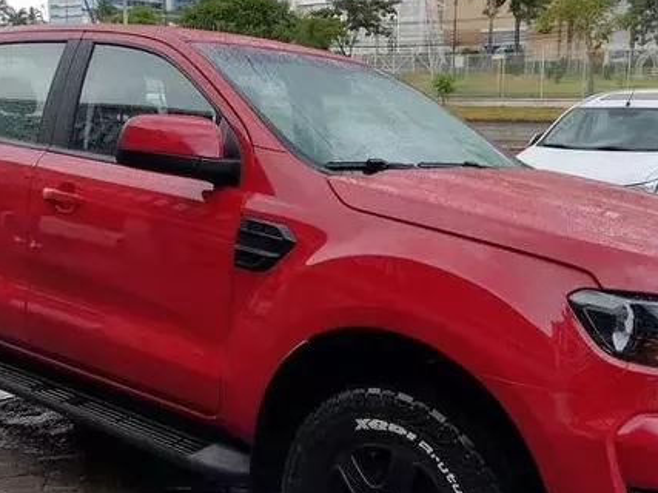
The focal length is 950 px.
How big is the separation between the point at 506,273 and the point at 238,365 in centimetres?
96

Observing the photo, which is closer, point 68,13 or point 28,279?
point 28,279

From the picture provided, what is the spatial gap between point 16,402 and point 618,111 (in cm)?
790

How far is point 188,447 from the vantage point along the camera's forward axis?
126 inches

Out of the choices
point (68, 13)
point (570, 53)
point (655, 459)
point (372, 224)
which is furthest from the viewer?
point (68, 13)

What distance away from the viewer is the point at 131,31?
12.0ft

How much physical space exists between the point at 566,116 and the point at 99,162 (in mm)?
8326

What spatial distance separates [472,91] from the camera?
45855 millimetres

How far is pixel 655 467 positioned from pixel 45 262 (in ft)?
7.63

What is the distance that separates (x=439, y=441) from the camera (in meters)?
2.50

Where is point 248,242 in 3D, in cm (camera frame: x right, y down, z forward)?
(-25, -1, 292)

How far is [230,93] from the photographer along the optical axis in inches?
126

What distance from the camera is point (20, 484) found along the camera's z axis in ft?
12.8

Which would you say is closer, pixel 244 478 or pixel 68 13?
pixel 244 478

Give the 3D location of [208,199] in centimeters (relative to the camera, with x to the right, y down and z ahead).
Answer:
(-39, -15, 304)

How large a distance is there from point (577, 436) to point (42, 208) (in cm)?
221

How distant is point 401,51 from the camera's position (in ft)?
226

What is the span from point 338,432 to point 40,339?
1.52 metres

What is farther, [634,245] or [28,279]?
[28,279]

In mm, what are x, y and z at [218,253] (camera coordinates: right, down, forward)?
(-352, 22, 2997)

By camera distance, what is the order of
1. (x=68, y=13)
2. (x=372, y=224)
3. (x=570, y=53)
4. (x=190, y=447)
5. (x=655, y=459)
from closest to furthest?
(x=655, y=459), (x=372, y=224), (x=190, y=447), (x=570, y=53), (x=68, y=13)

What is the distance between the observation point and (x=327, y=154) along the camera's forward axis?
311 cm

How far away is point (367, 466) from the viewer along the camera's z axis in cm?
272
